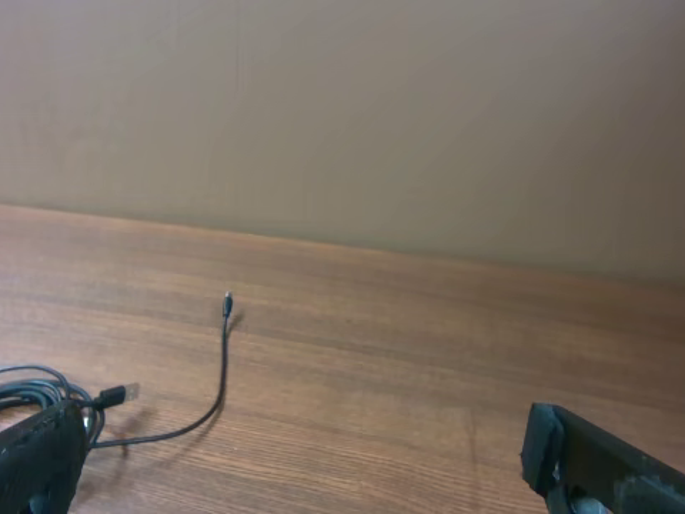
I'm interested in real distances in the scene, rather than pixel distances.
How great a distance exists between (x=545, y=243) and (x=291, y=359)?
0.394 m

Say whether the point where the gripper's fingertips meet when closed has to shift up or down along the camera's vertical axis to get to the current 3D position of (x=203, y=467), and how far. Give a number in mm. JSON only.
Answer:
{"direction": "down", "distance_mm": 104}

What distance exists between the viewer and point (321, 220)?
643mm

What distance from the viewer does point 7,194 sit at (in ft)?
2.225

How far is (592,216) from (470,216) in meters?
0.150

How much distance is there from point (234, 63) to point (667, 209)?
22.10 inches

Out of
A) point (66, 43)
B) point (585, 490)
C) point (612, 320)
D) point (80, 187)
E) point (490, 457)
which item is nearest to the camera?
point (585, 490)

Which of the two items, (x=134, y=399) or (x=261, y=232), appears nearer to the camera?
(x=134, y=399)

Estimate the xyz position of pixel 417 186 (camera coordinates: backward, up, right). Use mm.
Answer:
(-610, 92, 96)

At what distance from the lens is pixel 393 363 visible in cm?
41.8

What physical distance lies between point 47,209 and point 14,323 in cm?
33.0

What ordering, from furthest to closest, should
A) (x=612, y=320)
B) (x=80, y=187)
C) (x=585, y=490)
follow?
(x=80, y=187), (x=612, y=320), (x=585, y=490)

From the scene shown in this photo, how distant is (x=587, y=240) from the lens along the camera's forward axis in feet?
2.025

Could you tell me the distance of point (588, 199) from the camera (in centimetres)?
59.4

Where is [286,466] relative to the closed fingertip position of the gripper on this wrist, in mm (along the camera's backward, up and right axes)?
(-213, -105, -32)

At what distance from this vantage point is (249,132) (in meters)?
0.601

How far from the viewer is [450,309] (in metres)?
0.513

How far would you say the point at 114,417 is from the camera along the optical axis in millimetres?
328

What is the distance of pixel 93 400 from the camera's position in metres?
0.311

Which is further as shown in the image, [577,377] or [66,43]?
[66,43]

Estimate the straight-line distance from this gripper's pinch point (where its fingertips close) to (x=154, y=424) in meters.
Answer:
0.280

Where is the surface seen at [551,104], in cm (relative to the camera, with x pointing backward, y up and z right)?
(-55.2, 17.7, 24.2)

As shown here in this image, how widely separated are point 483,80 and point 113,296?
1.574 ft

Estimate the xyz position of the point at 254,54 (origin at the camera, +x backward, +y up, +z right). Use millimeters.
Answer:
(-559, 247, -108)

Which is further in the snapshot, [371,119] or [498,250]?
[498,250]

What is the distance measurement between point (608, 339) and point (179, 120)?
568 millimetres

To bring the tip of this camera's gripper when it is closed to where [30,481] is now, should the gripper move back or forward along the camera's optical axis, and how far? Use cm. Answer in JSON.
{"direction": "back", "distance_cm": 2.1}
